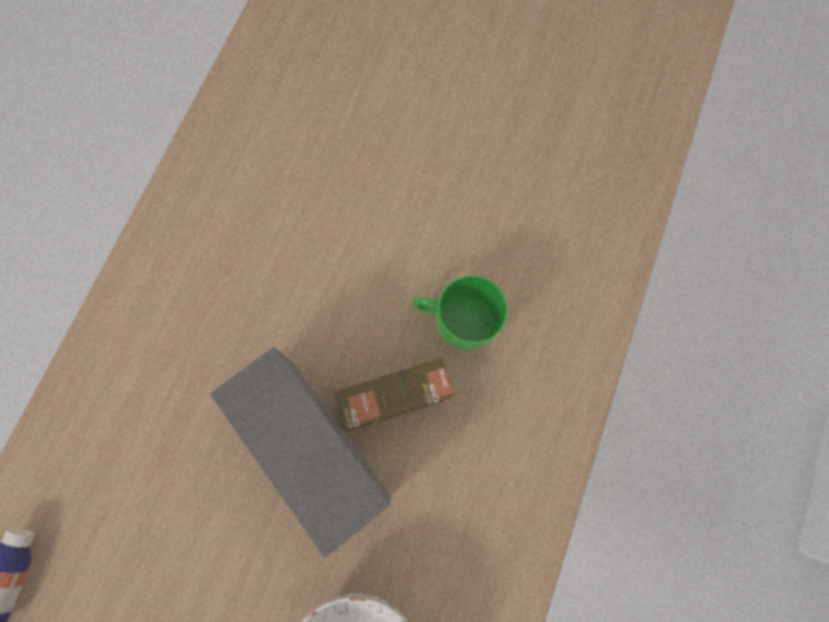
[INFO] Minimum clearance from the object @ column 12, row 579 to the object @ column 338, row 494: 283 mm
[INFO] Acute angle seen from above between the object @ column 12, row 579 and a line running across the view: 75 deg
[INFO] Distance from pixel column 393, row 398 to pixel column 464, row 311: 164 mm
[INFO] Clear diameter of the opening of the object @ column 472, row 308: 84 mm
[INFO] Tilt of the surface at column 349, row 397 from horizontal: 0 deg
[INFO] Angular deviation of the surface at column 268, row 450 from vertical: 90 deg
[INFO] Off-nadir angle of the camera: 13 deg
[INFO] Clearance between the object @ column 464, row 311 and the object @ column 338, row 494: 171 mm
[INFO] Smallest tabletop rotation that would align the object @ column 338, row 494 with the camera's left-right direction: 52 deg
